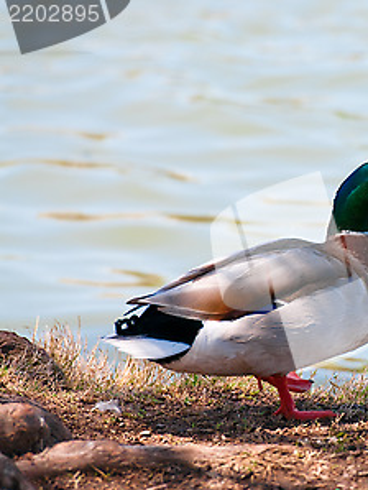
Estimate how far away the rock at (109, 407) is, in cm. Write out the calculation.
Edges: (93, 406), (121, 410)
True size: about 11.1 cm
Size in pixels = sqrt((121 - 93)^2 + (410 - 406)^2) = 28 px
Focal length: about 2180 px
Depth = focal length * true size / size in pixels = 2180 * 11.1 / 28 = 864.2 cm
